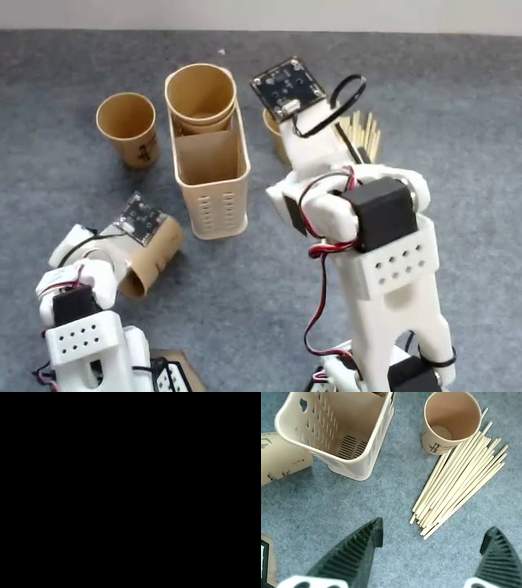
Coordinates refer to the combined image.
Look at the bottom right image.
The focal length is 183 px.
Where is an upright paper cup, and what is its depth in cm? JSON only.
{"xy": [452, 413], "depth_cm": 27.7}
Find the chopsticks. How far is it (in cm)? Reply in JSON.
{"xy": [456, 478], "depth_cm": 30.8}
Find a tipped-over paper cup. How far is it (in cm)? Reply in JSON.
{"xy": [281, 461], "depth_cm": 23.6}
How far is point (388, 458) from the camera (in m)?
0.310
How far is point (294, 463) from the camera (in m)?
0.254
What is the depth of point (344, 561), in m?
0.088
